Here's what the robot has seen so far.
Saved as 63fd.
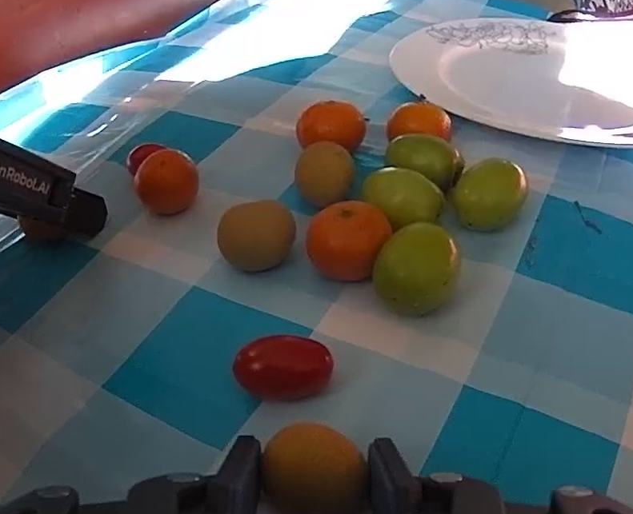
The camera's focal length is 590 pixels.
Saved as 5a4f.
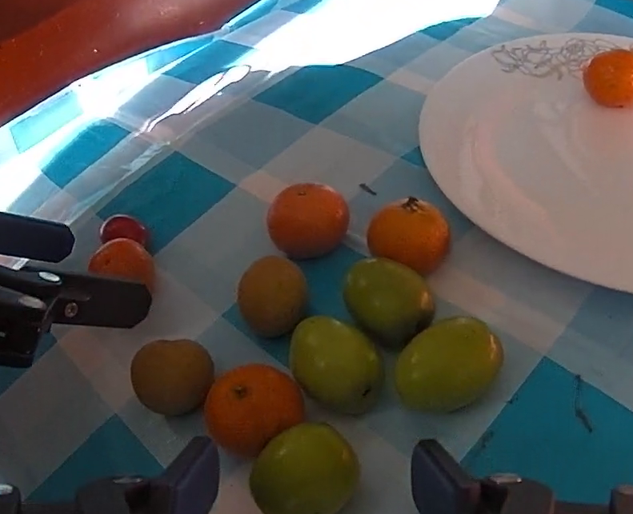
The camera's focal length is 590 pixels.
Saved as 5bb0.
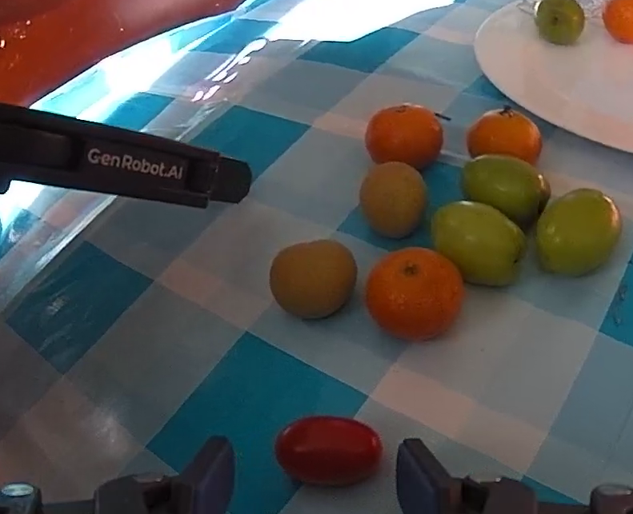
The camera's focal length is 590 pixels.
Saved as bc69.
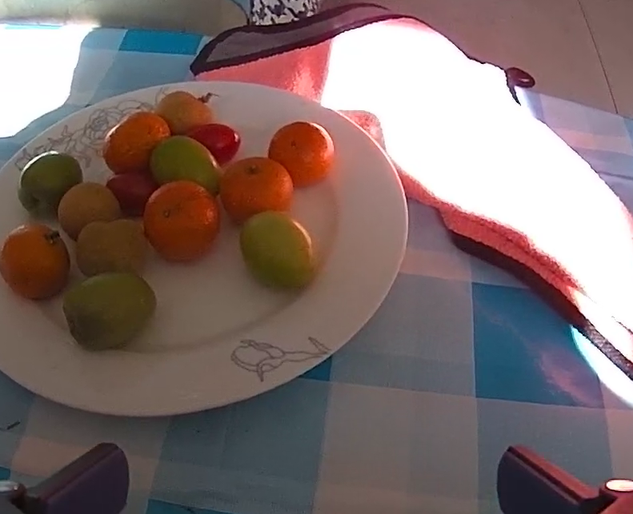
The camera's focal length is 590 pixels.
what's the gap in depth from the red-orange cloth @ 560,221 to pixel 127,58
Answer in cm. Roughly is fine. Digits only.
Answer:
13
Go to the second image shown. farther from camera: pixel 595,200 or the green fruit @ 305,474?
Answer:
pixel 595,200
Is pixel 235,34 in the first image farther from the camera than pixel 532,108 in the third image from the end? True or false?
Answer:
true
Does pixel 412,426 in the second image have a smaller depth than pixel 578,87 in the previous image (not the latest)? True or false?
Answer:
true
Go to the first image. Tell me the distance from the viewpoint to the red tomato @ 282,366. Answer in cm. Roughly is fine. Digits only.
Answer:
18
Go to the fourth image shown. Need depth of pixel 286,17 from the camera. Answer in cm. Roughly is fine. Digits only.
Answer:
50
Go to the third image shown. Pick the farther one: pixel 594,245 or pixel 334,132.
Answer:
pixel 334,132
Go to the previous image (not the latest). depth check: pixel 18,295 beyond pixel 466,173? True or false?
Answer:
true
